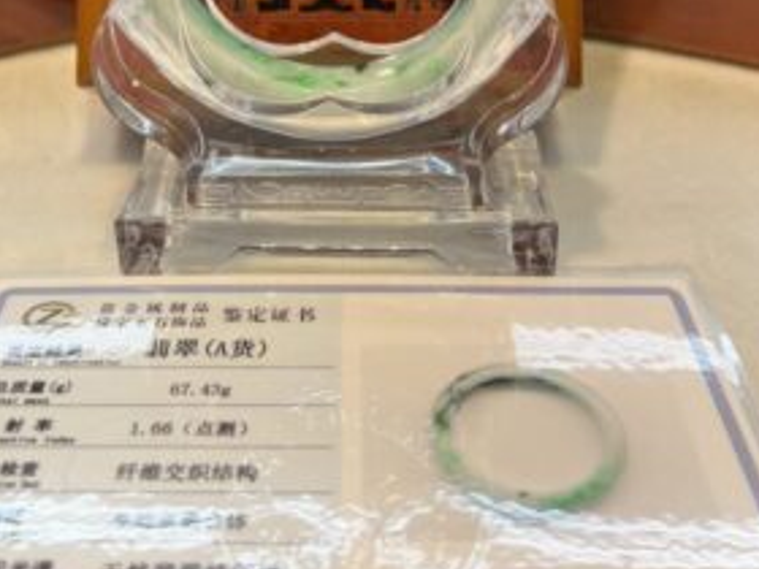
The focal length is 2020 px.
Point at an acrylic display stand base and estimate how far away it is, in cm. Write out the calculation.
Position in the image: (340, 215)
Endpoints: (117, 220), (551, 215)
Size in the image = √((551 - 117)² + (220 - 215)²) = 434 px
Physical size ≈ 7.3 cm
Depth = focal length · physical size / size in the image = 2020 · 7.3 / 434 = 34.0 cm
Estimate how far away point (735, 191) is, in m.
0.367
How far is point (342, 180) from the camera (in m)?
0.340
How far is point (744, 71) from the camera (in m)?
0.402
